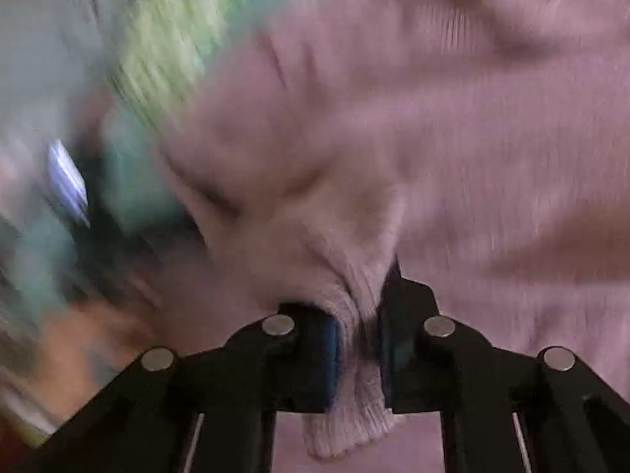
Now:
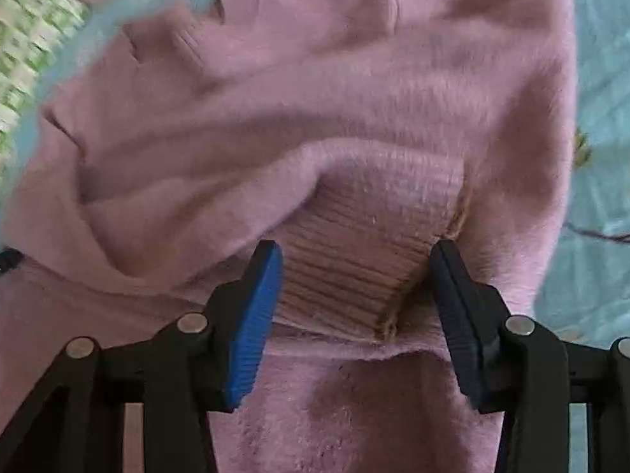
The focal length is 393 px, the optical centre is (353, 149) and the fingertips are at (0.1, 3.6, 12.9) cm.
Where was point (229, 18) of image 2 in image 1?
out of view
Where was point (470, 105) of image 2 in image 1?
out of view
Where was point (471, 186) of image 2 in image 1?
out of view
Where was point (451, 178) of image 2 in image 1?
out of view
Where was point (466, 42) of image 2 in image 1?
out of view
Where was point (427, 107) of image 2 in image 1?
out of view
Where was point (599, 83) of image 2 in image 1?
out of view
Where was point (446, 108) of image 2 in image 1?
out of view
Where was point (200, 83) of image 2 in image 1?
[512, 42]
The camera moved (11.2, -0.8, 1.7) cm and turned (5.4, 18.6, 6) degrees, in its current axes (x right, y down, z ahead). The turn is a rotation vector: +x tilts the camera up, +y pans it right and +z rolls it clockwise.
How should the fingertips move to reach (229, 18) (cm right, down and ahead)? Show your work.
Same point in image 1: out of view, so can't triangulate
Depth ~ 23.9 cm
Right of the camera ~ -8.1 cm
Down from the camera ~ -8.7 cm
From the fingertips = (right, down, depth) - fingertips = (-8.1, -8.7, 23.9) - (0.1, 3.6, 12.9) = (-8.2, -12.3, 11.0) cm
Would the fingertips close on that exact spot? no
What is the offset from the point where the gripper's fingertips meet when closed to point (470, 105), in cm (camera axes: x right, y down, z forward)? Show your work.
Same point in image 1: out of view, so can't triangulate
Depth ~ 16.6 cm
Right of the camera ~ 5.1 cm
Down from the camera ~ -1.9 cm
From the fingertips = (right, down, depth) - fingertips = (5.1, -1.9, 16.6) - (0.1, 3.6, 12.9) = (5.0, -5.5, 3.7) cm
Would the fingertips close on that exact spot? no
